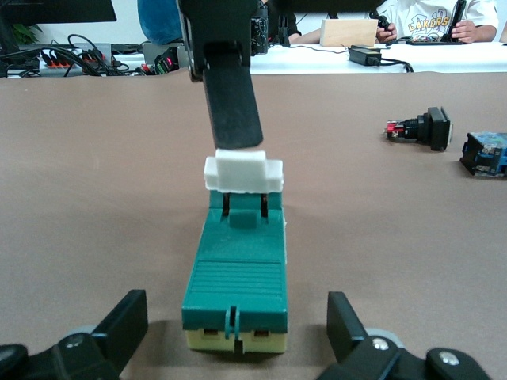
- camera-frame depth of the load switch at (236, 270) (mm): 140
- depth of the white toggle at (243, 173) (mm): 156
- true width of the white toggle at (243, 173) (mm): 22
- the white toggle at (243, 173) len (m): 0.041
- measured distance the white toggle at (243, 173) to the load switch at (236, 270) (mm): 48
